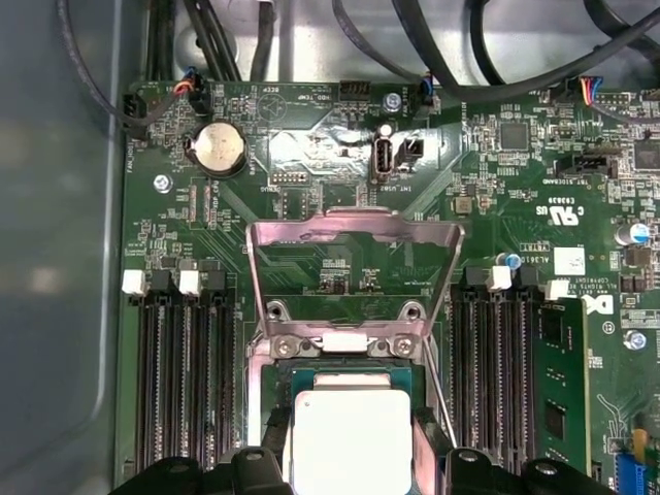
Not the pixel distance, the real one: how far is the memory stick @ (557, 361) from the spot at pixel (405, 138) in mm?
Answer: 101 millimetres
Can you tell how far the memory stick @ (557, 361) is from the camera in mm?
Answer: 149 millimetres
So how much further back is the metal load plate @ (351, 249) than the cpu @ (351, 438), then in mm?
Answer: 22 millimetres
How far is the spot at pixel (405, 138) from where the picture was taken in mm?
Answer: 161 millimetres
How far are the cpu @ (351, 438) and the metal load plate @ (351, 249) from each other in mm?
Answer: 72 millimetres
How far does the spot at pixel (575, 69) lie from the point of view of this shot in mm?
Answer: 164 millimetres
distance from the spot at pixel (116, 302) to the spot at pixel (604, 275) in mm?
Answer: 202 millimetres
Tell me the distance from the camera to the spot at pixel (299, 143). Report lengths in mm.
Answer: 171 millimetres
